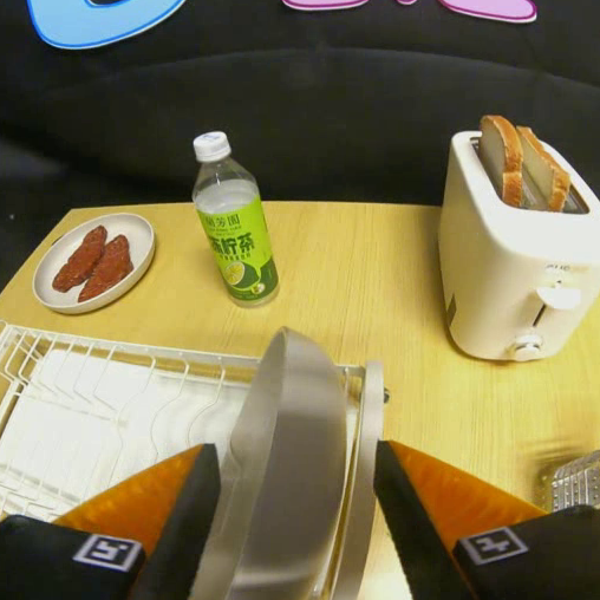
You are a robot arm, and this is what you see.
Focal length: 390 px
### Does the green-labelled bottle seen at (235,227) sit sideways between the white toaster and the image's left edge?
yes

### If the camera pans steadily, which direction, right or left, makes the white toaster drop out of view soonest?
left

